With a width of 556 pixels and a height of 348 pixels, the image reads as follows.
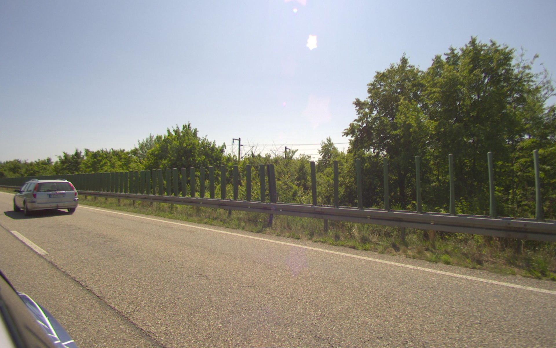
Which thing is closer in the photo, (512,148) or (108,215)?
(512,148)

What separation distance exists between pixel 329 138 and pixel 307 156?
2.71m

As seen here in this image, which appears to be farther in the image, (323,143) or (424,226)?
(323,143)

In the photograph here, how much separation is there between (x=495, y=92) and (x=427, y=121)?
229 cm

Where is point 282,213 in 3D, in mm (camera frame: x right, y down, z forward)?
(253, 1136, 8324)

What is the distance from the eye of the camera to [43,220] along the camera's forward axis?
10315mm

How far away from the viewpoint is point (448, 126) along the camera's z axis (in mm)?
10079

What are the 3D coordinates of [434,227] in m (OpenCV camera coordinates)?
(3.21, 1.05, 5.75)

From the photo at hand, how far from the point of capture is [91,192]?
436 inches

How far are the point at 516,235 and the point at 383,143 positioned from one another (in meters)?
10.3

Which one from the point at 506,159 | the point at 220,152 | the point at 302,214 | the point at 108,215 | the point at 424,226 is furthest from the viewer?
the point at 220,152

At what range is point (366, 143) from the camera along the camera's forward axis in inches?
548

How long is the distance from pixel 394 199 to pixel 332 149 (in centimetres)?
1224

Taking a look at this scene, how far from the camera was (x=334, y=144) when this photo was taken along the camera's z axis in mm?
25786

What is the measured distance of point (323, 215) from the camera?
294 inches

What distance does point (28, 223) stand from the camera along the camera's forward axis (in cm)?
1007

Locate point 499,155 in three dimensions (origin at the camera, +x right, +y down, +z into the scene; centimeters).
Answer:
(797, -59, 1019)

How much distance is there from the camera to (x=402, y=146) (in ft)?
40.2

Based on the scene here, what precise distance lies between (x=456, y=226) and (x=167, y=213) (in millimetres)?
9795

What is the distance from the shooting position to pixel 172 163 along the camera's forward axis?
21.6m

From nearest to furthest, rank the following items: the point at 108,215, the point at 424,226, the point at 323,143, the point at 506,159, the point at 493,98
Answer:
the point at 424,226 < the point at 493,98 < the point at 506,159 < the point at 108,215 < the point at 323,143

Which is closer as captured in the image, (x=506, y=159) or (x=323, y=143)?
(x=506, y=159)

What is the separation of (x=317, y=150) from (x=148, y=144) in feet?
93.4
